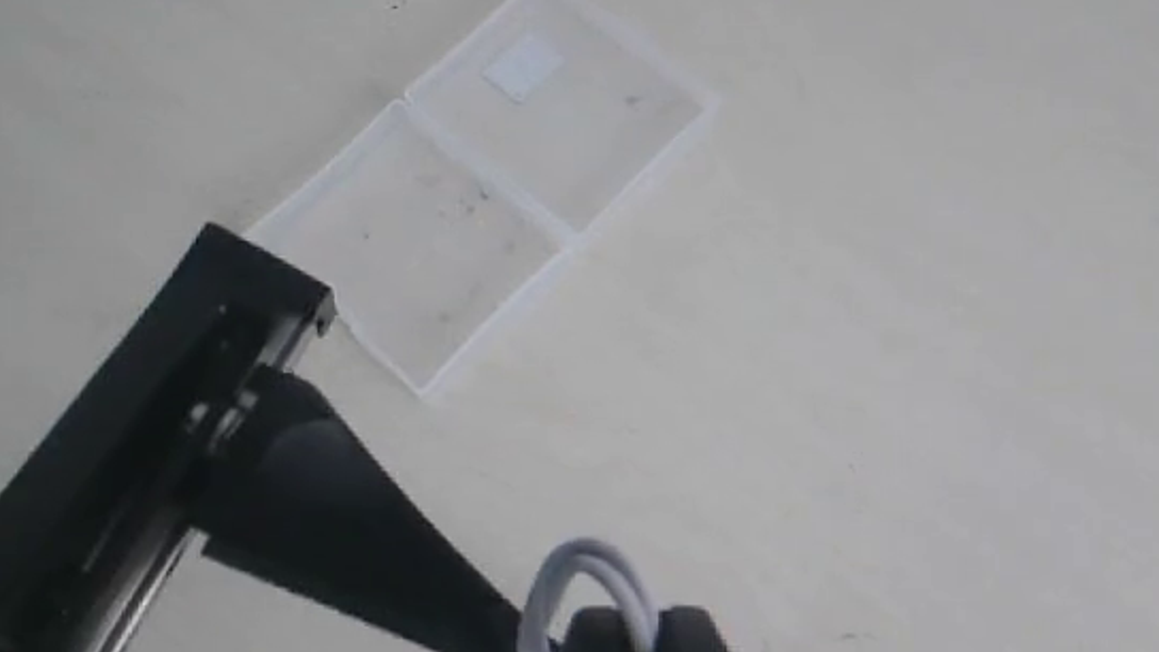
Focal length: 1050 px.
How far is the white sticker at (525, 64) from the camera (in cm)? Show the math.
Actual size: about 3.3 cm
Edges: (501, 89), (546, 43)
Size in pixels = sqrt((546 - 501)^2 + (89 - 43)^2) = 64 px
Depth = focal length * actual size / size in pixels = 1050 * 3.3 / 64 = 54.1 cm
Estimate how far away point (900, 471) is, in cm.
43.9
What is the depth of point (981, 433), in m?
0.443
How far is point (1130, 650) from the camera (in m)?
0.410
